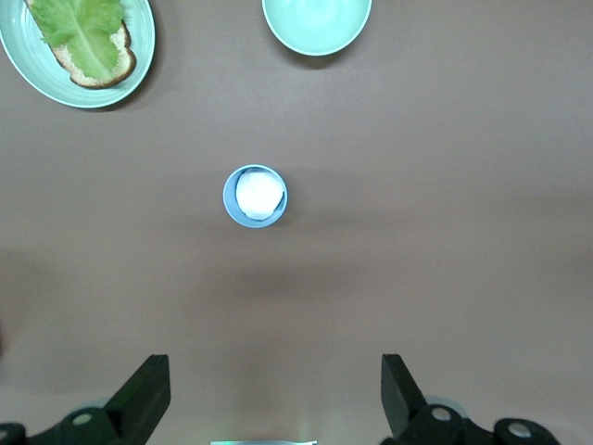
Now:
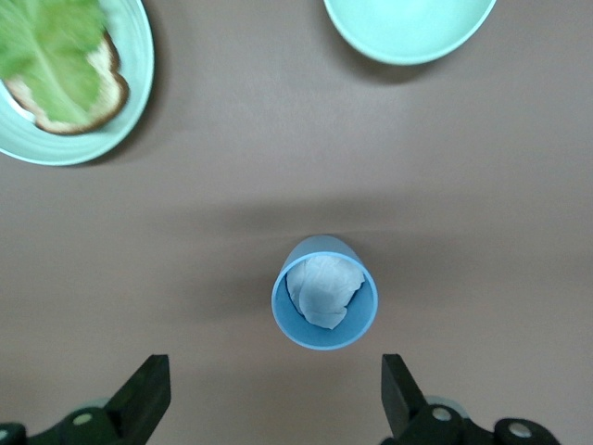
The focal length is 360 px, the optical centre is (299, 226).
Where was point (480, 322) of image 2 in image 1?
[369, 235]
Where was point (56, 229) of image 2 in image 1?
[79, 155]
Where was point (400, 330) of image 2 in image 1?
[316, 239]
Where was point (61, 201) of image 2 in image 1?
[83, 135]
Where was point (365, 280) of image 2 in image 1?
[285, 192]
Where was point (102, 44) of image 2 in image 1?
[120, 28]
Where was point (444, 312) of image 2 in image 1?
[345, 228]
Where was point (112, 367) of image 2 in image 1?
[112, 259]
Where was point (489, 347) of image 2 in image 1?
[376, 254]
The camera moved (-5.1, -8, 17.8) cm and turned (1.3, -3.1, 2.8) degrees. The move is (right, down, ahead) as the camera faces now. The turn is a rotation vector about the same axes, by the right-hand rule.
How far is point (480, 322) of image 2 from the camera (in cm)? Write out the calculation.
Match in image 1: (369, 235)
Lens distortion: small
Without the rotation = (369, 235) rotated by (-1.3, 3.1, -2.8) degrees = (390, 239)
Parallax in x = 390 - 480 = -90 px
Pixels from centre = 390 - 299 = 91 px
Depth = (focal length * move right - pixels from centre * move ahead) / parallax = (360 * (-5.1) - 91 * 17.8) / (-90) = (-1836 - 1619.8) / (-90) = -3455.8 / (-90) = 38.4 cm
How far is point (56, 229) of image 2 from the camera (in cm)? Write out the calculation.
Match in image 1: (79, 155)
Lens distortion: small
Without the rotation = (79, 155) rotated by (-1.3, 3.1, -2.8) degrees = (103, 175)
Parallax in y = 175 - 229 = -54 px
Pixels from centre = 175 - 226 = -51 px
Depth = (focal length * move down - pixels from centre * move ahead) / parallax = (360 * (-8) - (-51) * 17.8) / (-54) = (-2880 - (-907.8)) / (-54) = -1972.2 / (-54) = 36.5 cm
